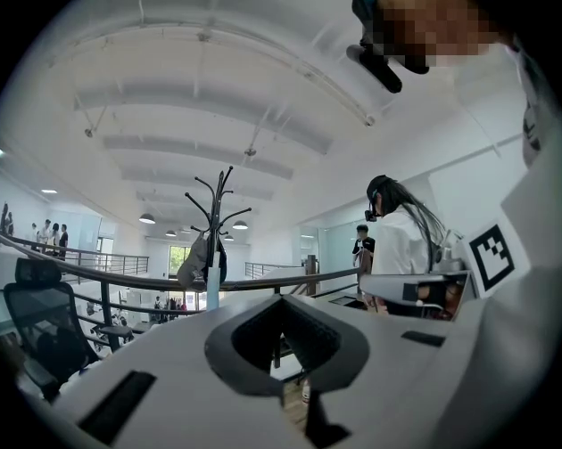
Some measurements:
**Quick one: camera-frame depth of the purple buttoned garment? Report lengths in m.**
The camera can't see the purple buttoned garment from here.

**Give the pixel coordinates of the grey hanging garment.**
[196, 265]

